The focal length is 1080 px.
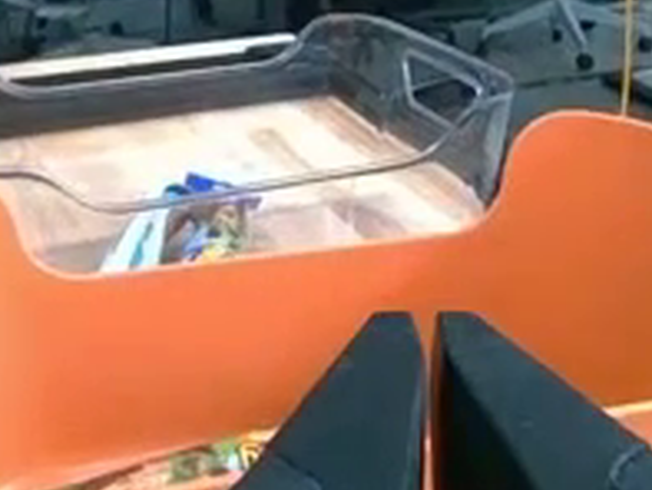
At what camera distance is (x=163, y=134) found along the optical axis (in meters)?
0.762

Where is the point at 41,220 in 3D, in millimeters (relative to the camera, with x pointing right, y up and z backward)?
(-161, 15, -608)

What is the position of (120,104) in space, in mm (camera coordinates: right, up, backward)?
(-152, 105, -789)

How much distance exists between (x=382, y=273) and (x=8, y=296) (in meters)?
0.139

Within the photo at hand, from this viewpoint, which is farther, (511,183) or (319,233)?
(319,233)

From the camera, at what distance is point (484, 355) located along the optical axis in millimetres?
93

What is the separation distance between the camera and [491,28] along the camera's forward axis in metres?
3.521

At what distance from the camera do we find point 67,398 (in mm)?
390

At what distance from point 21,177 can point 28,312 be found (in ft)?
0.998

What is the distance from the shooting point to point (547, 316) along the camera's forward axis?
1.382 ft

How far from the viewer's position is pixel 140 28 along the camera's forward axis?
127.83 inches

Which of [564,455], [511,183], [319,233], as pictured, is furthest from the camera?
[319,233]

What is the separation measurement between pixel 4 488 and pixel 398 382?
0.327 meters

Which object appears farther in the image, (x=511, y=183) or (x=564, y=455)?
(x=511, y=183)

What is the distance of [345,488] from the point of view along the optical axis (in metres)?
0.069

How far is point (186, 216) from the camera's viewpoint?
55.4 centimetres

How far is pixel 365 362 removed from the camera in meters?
0.091

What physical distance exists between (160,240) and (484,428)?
46.1 cm

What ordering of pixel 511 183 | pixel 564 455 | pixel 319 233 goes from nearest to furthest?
pixel 564 455 < pixel 511 183 < pixel 319 233

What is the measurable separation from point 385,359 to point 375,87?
2.322ft

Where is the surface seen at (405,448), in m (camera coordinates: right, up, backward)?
(0.005, -0.014, -0.075)

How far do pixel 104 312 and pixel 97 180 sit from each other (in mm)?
304
